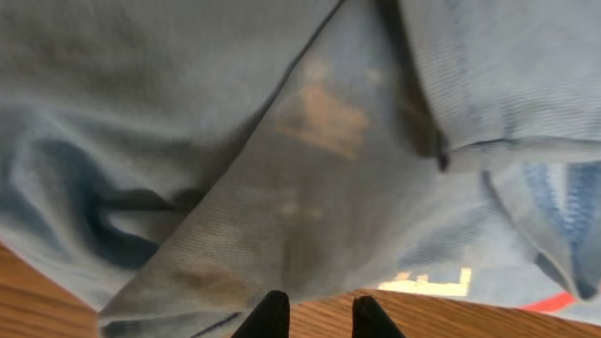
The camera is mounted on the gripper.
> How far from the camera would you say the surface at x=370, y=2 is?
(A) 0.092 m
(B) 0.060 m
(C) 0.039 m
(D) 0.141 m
(A)
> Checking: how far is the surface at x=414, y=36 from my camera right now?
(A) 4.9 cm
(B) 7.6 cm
(B)
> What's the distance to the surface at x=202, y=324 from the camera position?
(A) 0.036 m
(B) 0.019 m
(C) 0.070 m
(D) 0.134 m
(D)
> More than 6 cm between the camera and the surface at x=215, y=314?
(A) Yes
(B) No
(A)
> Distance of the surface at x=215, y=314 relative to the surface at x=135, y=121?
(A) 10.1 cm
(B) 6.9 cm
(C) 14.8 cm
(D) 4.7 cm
(B)
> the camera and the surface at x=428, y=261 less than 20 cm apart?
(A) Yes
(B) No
(A)
